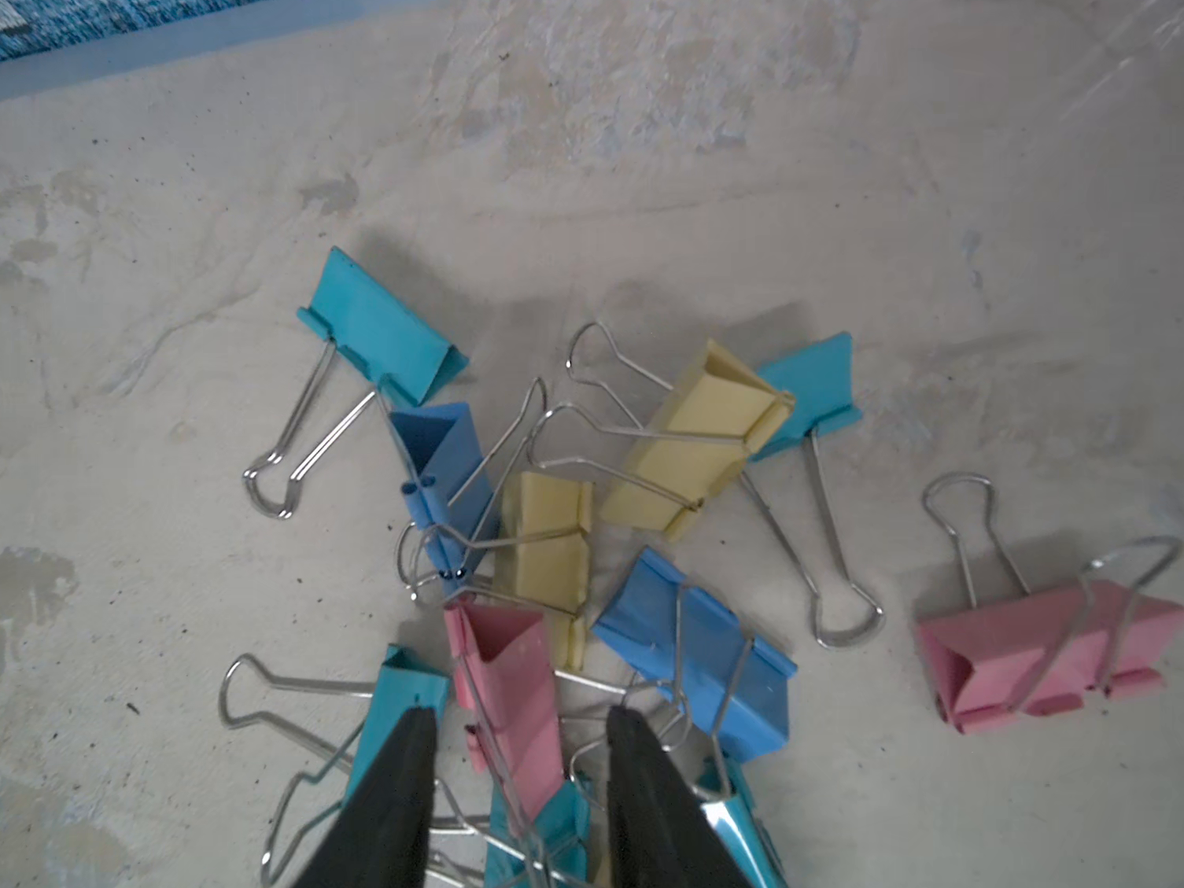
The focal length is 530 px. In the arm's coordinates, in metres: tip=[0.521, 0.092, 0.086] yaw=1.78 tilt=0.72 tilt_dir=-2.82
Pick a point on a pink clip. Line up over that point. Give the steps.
Pink clip: at (507, 686)
Where the gripper would land: (538, 705)
Error right in the image ≈ -0.007 m
Error up in the image ≈ 0.006 m
Image right, in the arm's axes = (cos(yaw), sin(yaw)) = (cos(1.78), sin(1.78)) = (-0.208, 0.978)
Image up, in the arm's axes = (-sin(yaw), cos(yaw)) = (-0.978, -0.208)
Move = error right * image right + error up * image up = -0.007 * (-0.208, 0.978) + 0.006 * (-0.978, -0.208) = (-0.004, -0.008) m
Goal = tip + move = (0.521, 0.092) + (-0.004, -0.008) = (0.517, 0.084) m
Distance to move = sqrt((-0.004)^2 + (-0.008)^2) = 0.009 m
Lined up already (within 0.02 m)? 0.009 < 0.02, so yes
